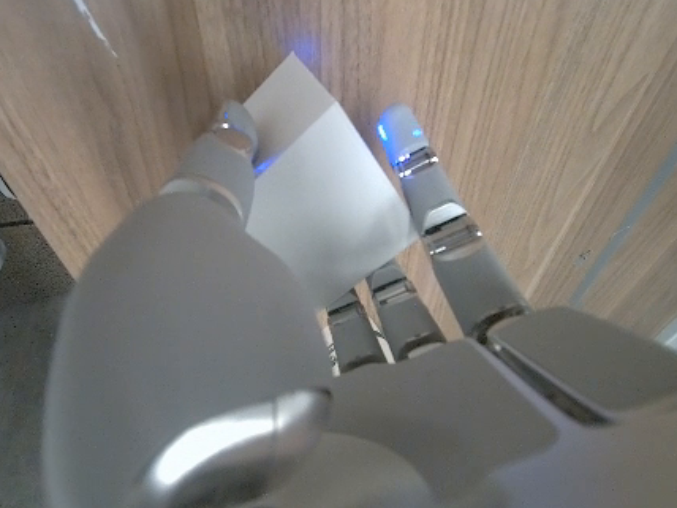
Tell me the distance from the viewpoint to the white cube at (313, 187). 13.0 centimeters
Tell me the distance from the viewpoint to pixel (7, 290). 104.7 centimeters
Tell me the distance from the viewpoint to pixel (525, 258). 36.0 centimeters
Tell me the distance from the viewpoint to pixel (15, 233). 95.5 centimeters
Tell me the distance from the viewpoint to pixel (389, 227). 14.4 centimeters
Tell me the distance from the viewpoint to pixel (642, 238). 41.7 centimeters
